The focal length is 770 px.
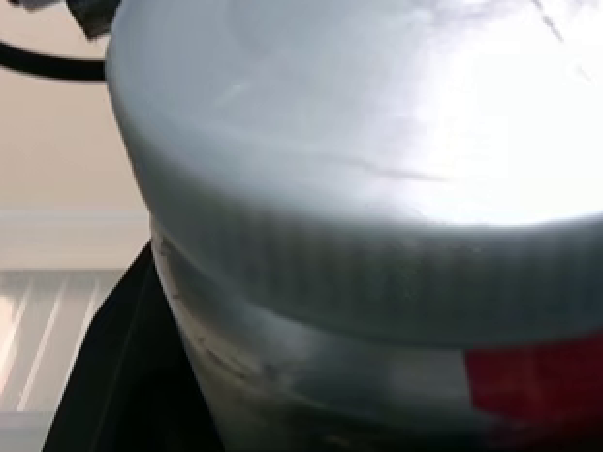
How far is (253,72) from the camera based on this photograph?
6.4 cm

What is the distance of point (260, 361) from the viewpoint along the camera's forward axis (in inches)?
2.75

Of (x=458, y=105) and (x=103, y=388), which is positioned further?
(x=103, y=388)

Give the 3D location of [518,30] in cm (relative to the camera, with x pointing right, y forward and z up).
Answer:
(1.9, 6.5, 1.7)

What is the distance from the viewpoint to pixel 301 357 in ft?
0.219

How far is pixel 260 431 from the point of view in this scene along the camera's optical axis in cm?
7.6

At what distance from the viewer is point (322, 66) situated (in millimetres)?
65

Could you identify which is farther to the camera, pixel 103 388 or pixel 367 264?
pixel 103 388

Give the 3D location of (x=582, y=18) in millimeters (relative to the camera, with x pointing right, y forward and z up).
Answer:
(25, 65, 19)

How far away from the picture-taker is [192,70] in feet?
0.213

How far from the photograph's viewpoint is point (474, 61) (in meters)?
0.063

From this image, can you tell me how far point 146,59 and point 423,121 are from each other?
2.5 cm

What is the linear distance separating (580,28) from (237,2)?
3.1 cm

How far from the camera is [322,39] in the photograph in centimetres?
6.7

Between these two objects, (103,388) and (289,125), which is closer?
(289,125)

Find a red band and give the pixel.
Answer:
(557,375)

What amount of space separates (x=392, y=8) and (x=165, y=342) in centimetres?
4.6
